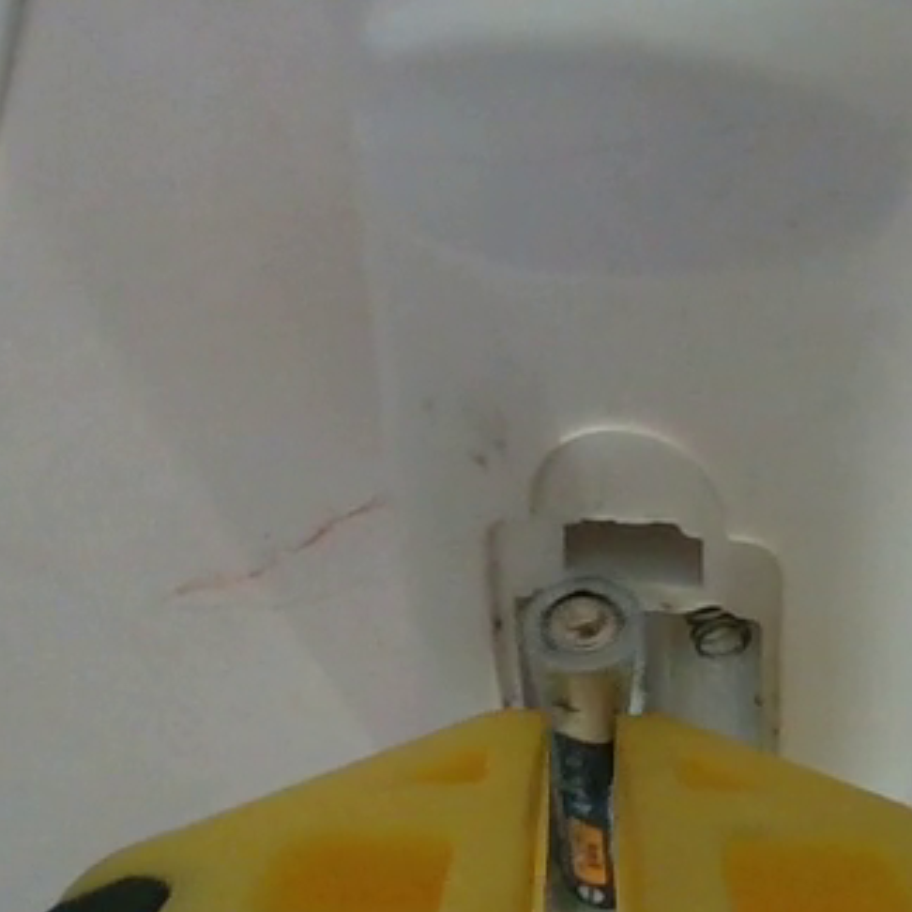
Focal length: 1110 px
Prompt: What's the depth to the white remote control at (665, 116)?
Response: approximately 0.078 metres

Prompt: Could you work out the full three-part move from my fingertips to the battery at (581, 733)?
Response: left 0.000 metres, up 0.003 metres, forward 0.000 metres

Prompt: The white remote control at (665, 116) sideways from the fingers: how far?
Response: right 0.005 metres

Prompt: To aim straight at the white remote control at (665, 116), how far up or down in the tool frame should the gripper travel?
Response: up 0.053 metres

